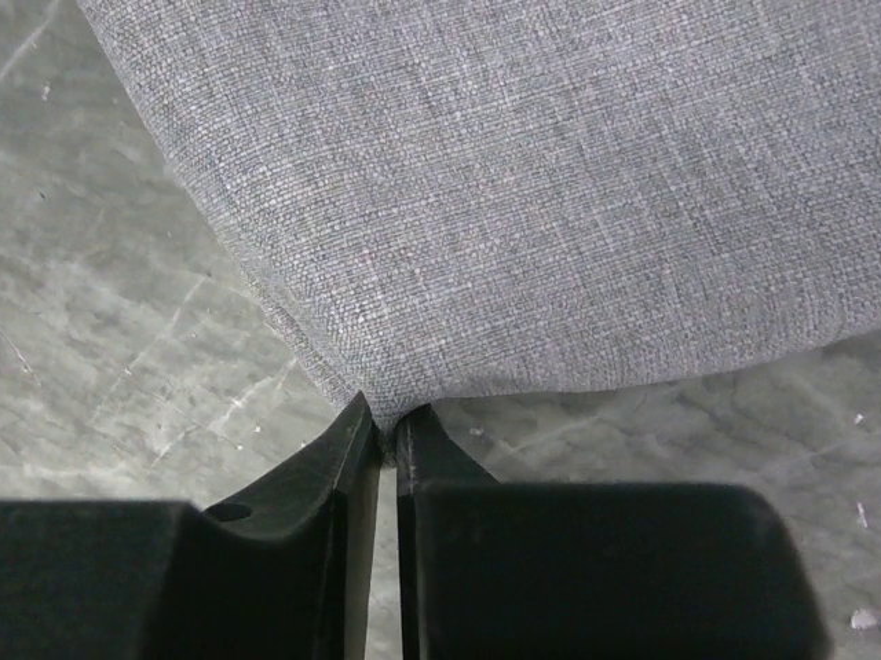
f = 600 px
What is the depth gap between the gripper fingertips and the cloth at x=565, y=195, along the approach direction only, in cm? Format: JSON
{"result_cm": 1.8}

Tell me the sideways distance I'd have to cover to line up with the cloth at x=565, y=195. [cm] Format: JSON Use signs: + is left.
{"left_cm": -3.6}

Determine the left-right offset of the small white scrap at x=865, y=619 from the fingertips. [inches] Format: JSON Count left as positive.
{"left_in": -4.6}

